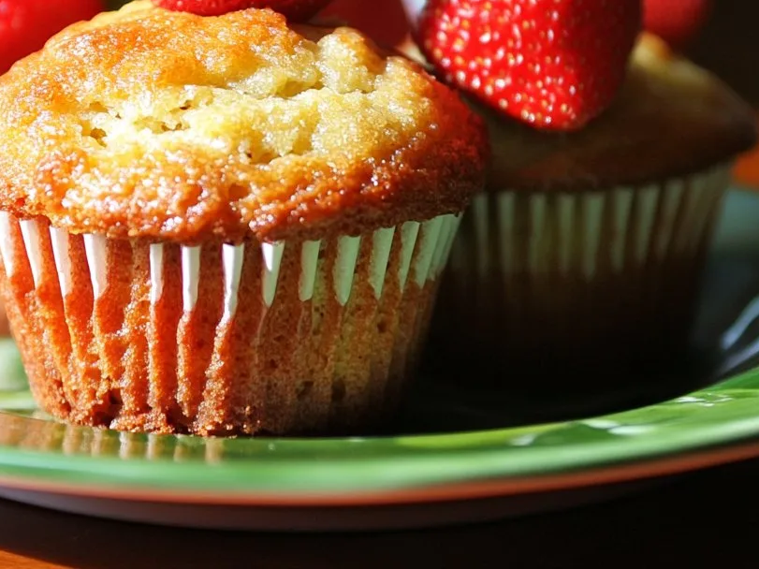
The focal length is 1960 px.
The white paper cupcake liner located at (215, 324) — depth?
26.9 cm
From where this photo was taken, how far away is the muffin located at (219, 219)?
25.6 cm
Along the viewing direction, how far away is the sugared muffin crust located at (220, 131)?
26.2 cm
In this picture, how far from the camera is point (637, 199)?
30.9 cm
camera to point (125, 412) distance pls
27.8 cm
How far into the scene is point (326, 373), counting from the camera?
27.6 cm
